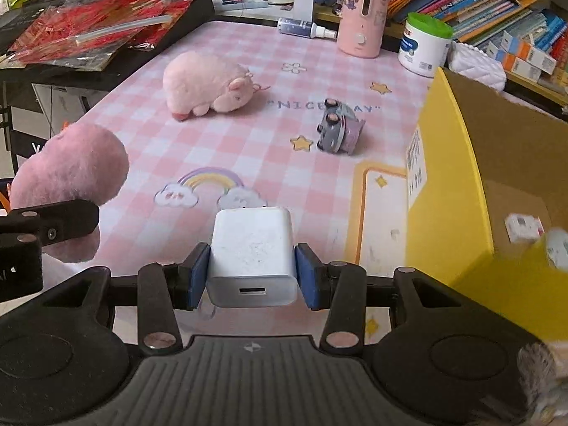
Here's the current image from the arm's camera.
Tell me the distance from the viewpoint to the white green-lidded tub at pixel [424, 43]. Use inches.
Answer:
The depth is 17.8 in.
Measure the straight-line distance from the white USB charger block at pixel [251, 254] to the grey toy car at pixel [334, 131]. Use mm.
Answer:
approx 221 mm
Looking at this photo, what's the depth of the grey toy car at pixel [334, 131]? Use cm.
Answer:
Approximately 31.7 cm.
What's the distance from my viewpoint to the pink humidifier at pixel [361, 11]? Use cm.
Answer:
Estimated at 46.4 cm.
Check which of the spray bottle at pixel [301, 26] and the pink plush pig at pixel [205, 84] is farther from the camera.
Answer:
It's the spray bottle.
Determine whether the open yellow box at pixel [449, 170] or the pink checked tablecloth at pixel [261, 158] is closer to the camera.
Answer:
The open yellow box, by the look of it.
